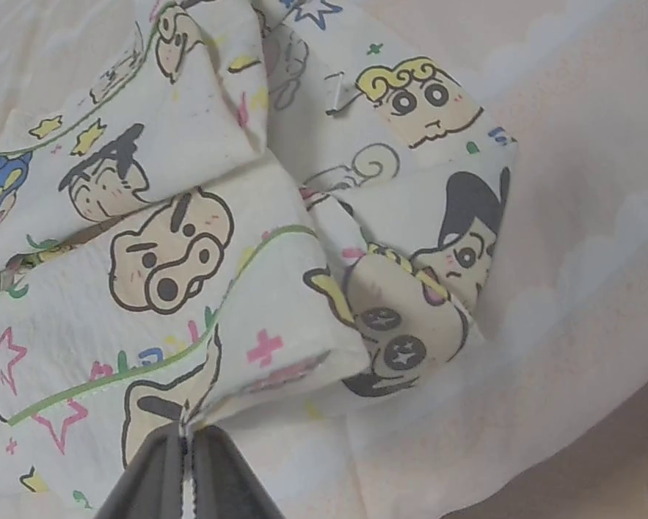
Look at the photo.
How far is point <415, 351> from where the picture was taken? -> 4.2 inches
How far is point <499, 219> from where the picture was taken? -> 4.8 inches
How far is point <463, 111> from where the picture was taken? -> 5.3 inches
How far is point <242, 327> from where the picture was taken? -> 3.7 inches
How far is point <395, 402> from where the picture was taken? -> 4.8 inches
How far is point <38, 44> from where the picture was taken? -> 8.4 inches
